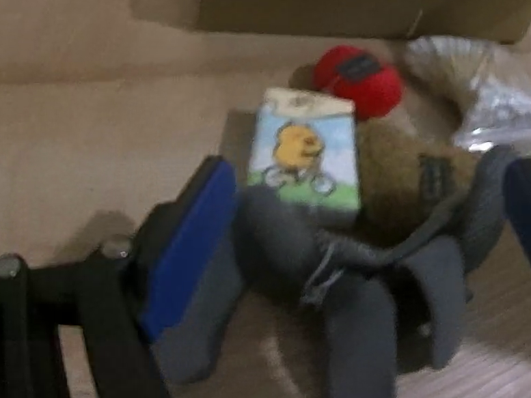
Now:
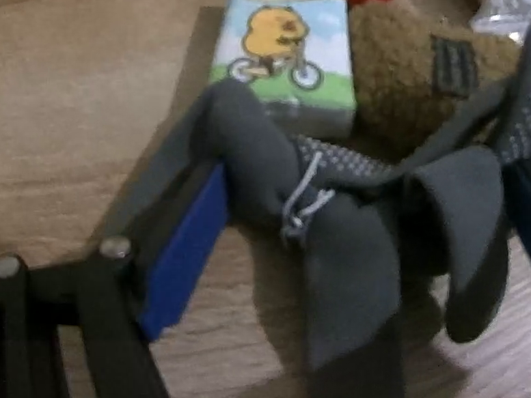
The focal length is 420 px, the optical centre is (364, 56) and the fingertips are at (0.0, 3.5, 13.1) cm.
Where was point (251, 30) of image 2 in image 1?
[279, 143]
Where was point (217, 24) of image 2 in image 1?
[250, 133]
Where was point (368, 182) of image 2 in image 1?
[370, 262]
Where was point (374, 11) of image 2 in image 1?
[375, 130]
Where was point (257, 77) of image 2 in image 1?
[286, 183]
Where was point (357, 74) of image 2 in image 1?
[362, 182]
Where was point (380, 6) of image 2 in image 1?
[380, 125]
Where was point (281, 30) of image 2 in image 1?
[303, 144]
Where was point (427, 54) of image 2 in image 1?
[415, 170]
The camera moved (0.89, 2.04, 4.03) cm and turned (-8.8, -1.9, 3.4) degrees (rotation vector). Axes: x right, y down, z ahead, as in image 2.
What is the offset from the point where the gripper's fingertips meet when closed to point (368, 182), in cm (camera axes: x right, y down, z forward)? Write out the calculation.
Match in image 1: (370, 262)
Lens distortion: too large to triangulate
Estimated depth ~ 10.4 cm
Right of the camera = (x - centre x) * depth / focal length = (368 - 364) * 10.4 / 420 = 0.1 cm
Down from the camera = (y - centre y) * depth / focal length = (182 - 56) * 10.4 / 420 = 3.1 cm
From the fingertips = (right, down, depth) - fingertips = (0.1, 3.1, 10.4) - (0.0, 3.5, 13.1) = (0.1, -0.4, -2.7) cm
Between the fingers? yes
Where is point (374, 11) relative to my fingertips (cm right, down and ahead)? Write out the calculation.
Match in image 1: (375, 130)
Lens distortion: small
With the camera's turn undone = (375, 130) rotated by (8.8, 1.9, -3.4) degrees = (391, 64)
Parallax in y = 64 - 11 = 53 px
Pixels from centre = 64 - 56 = 8 px
Depth = (focal length * move down - pixels from centre * move ahead) / parallax = (420 * 2.04 - 8 * 4.03) / 53 = (856.8 - 32.24) / 53 = 824.56 / 53 = 15.6 cm
Right of the camera = (x - centre x) * depth / focal length = (374 - 364) * 15.6 / 420 = 0.4 cm
Down from the camera = (y - centre y) * depth / focal length = (11 - 56) * 15.6 / 420 = -1.7 cm
From the fingertips = (right, down, depth) - fingertips = (0.4, -1.7, 15.6) - (0.0, 3.5, 13.1) = (0.4, -5.2, 2.5) cm
Between the fingers? no
